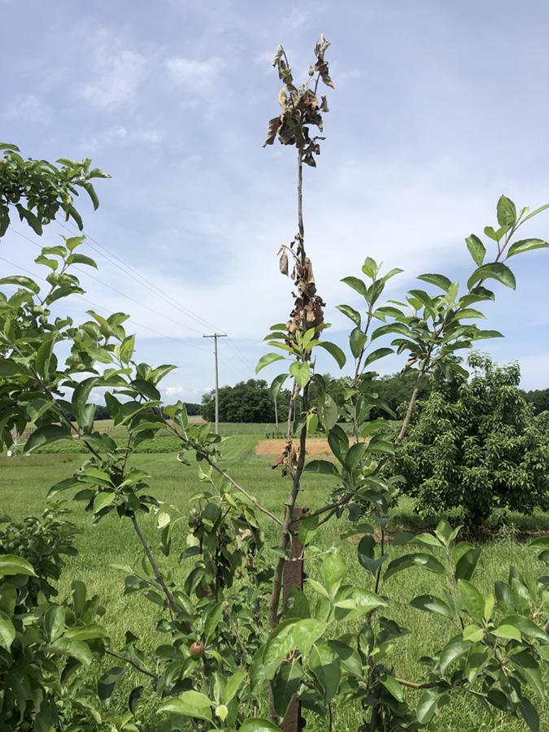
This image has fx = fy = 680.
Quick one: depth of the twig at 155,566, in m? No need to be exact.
~1.6 meters

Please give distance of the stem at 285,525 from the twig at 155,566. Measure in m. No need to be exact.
~0.3 meters

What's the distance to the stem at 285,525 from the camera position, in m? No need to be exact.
~1.6 meters

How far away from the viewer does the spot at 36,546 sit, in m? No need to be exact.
~1.7 meters

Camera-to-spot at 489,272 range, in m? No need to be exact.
~1.6 meters

